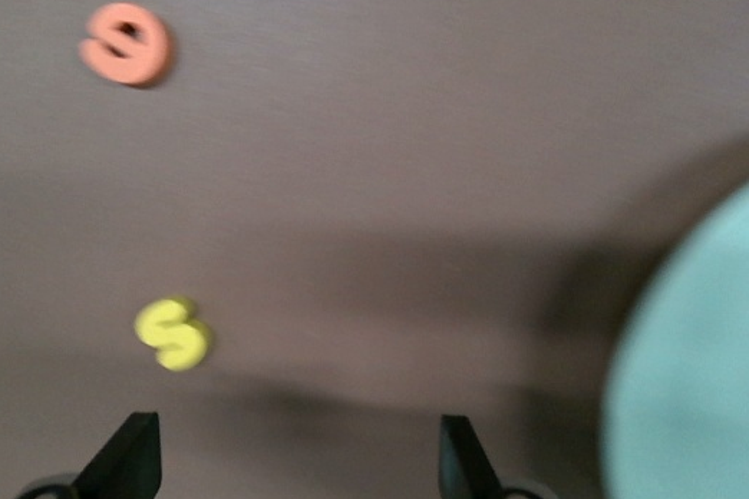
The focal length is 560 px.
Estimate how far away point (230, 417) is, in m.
0.211
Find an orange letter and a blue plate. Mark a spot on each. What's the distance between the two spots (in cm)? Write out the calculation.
Orange letter: at (128, 50), depth ~ 18.3 cm
Blue plate: at (699, 449), depth ~ 19.3 cm
Offset in the image plane ~ 23.9 cm
Depth offset = 19.3 - 18.3 = 1.0 cm
Total distance = sqrt(offset in the image plane**2 + depth offset**2) = sqrt(23.9**2 + 1.0**2) = 23.9 cm
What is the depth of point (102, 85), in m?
0.194
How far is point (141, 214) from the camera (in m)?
0.200
